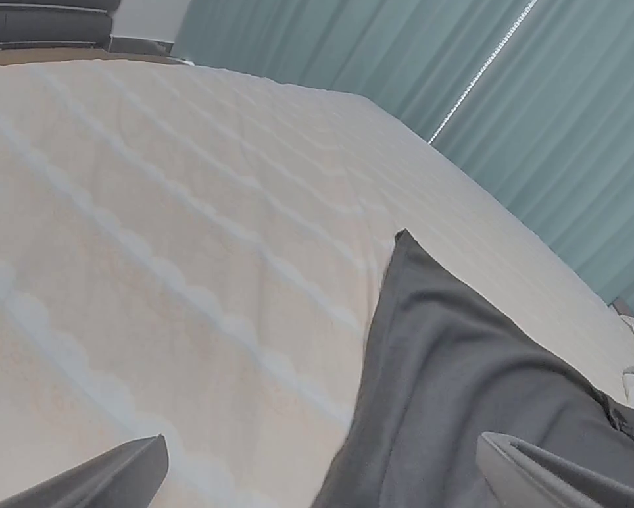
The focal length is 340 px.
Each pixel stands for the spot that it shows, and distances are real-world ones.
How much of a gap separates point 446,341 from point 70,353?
28.3 cm

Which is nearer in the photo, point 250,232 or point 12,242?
point 12,242

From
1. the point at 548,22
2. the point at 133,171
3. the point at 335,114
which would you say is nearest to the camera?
the point at 133,171

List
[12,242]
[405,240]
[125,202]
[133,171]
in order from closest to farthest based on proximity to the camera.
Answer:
[12,242]
[125,202]
[133,171]
[405,240]

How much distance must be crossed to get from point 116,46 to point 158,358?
2.216 metres

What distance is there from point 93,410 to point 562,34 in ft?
6.073

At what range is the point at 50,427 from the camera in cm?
10.9

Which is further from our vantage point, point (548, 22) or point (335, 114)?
point (548, 22)

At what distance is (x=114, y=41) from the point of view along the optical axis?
5.257 feet

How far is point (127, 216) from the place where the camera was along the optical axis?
0.214m

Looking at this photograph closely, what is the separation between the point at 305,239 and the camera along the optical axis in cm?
30.5

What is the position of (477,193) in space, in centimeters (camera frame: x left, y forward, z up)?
(-55.0, 109.7, 21.2)

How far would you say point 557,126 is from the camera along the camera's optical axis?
4.217 ft

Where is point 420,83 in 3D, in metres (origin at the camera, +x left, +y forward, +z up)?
(-0.479, 1.473, 0.805)

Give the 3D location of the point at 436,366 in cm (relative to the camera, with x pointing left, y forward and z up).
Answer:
(-9.7, 25.8, -9.0)

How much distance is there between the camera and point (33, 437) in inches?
4.03

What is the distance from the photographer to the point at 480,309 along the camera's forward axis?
36.9 cm

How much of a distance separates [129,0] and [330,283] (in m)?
2.116

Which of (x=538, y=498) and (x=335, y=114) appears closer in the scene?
(x=538, y=498)

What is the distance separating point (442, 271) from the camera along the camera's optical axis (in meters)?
0.394

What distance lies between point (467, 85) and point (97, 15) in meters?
1.853

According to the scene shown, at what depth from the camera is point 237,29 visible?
1723 mm

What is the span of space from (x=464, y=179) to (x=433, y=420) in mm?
1123
